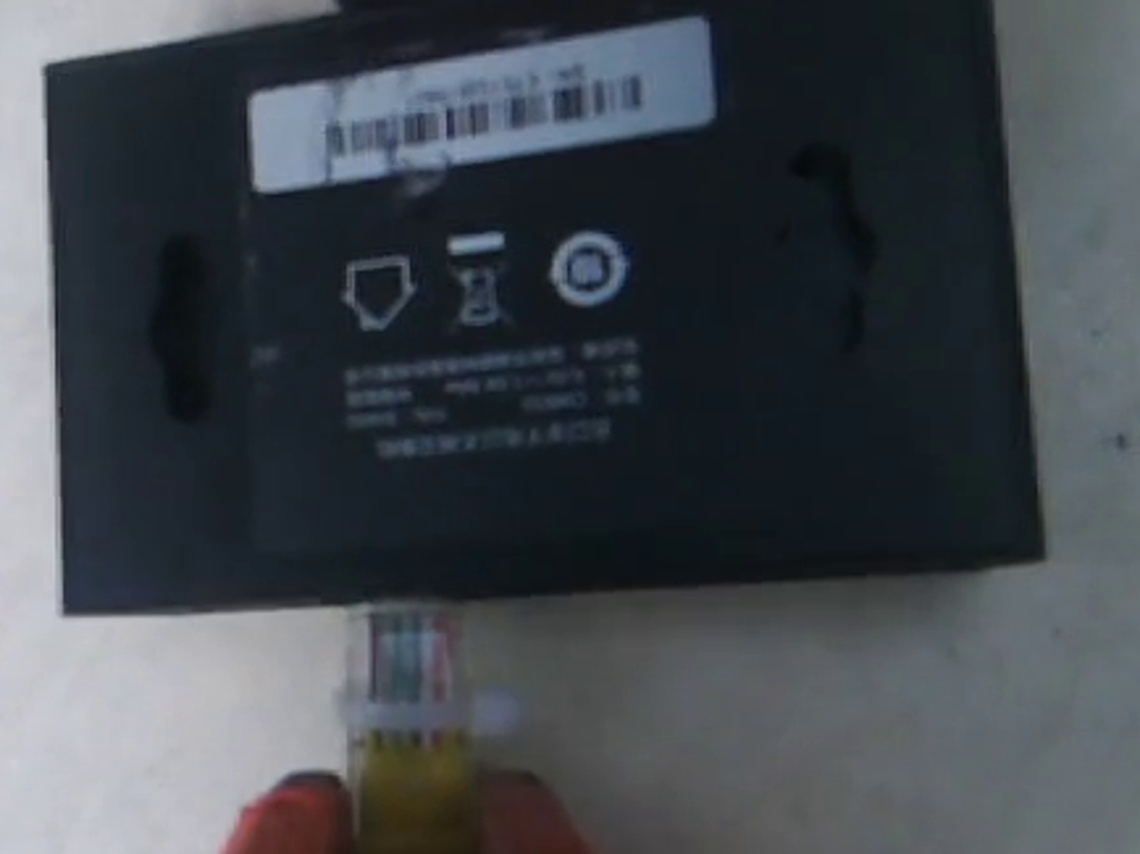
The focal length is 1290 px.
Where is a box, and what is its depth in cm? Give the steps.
Location: (539, 348)
Edge pixels: (54, 306), (1014, 250)
Size in pixels = sqrt((1014 - 54)^2 + (306 - 250)^2) = 962 px
Physical size: about 8.0 cm
Depth = focal length * physical size / size in pixels = 1290 * 8.0 / 962 = 10.7 cm
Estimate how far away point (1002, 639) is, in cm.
11.8
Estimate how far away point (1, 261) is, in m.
0.147
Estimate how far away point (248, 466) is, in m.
0.111
